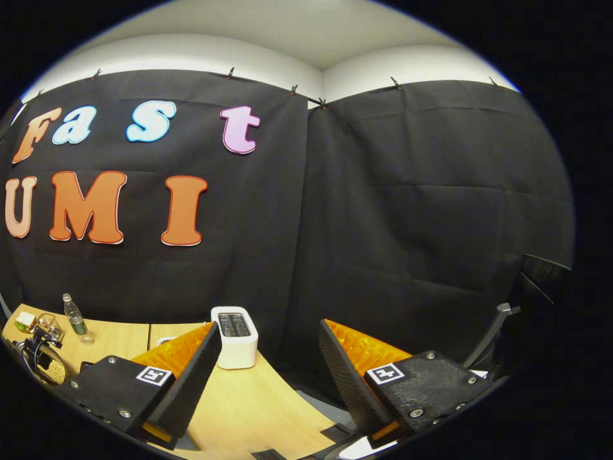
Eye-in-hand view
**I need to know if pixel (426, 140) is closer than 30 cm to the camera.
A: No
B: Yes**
A

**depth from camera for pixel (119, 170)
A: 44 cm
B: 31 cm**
A

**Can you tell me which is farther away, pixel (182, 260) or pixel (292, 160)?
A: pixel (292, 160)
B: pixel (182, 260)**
A

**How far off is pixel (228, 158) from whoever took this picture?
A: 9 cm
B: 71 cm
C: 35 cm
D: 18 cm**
B

